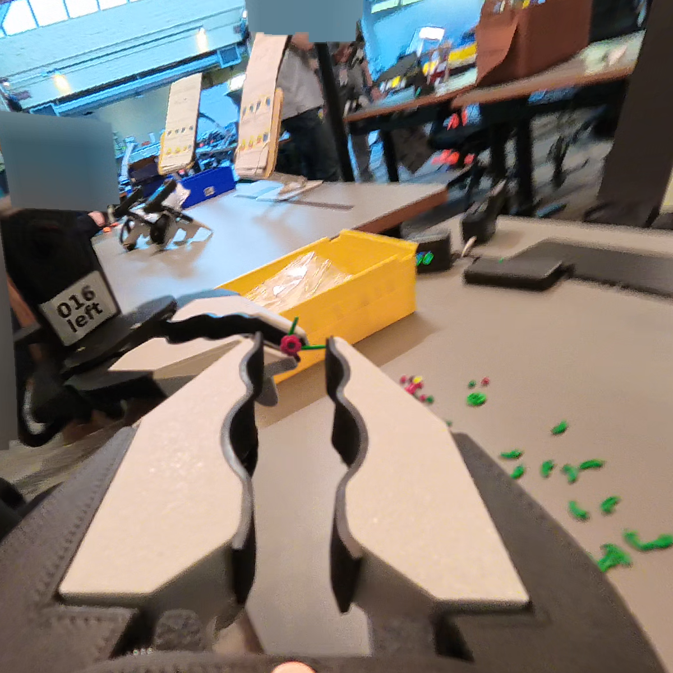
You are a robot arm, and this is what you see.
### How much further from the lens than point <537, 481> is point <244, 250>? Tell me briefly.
Around 71.4 centimetres deeper.

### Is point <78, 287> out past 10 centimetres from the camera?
Yes.

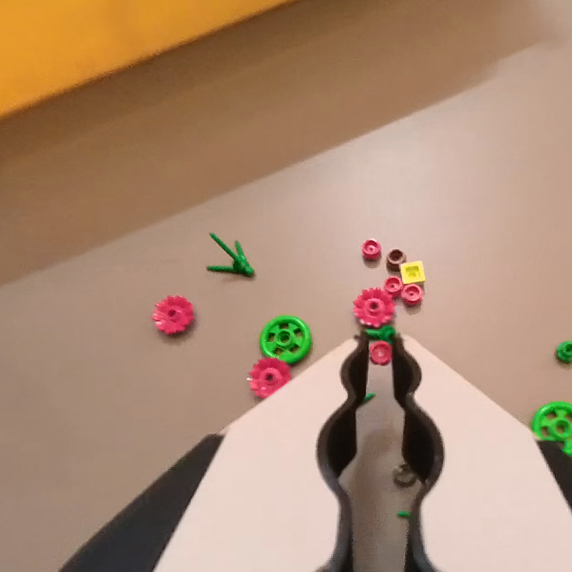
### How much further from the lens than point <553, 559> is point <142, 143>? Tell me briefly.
Around 18.7 centimetres deeper.

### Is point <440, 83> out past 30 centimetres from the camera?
No.

